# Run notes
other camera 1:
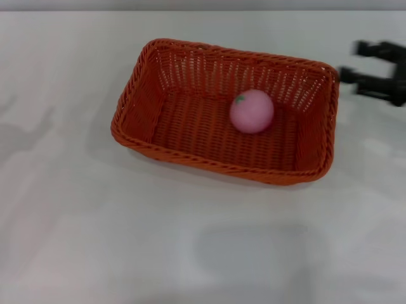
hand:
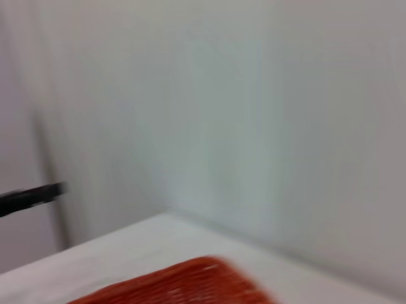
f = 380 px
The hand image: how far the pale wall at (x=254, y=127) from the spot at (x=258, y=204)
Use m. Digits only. 0.128
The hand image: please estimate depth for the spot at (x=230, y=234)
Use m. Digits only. 0.685
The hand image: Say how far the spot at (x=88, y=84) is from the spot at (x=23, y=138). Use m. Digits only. 0.336
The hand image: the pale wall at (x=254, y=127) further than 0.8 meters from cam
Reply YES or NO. NO
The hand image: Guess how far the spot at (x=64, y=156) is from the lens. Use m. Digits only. 1.159
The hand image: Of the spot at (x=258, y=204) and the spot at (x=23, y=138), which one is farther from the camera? spot at (x=23, y=138)
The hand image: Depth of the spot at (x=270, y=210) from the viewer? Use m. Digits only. 0.591
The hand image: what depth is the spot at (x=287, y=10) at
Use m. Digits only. 0.472
